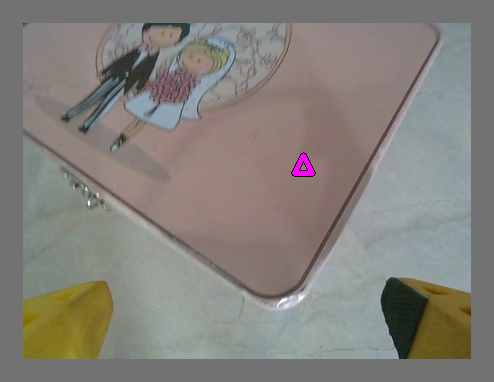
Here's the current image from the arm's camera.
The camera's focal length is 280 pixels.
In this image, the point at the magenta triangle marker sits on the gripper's right.
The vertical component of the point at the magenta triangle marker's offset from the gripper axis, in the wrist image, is 2.7 cm up.
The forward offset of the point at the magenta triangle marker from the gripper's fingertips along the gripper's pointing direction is 5.3 cm.
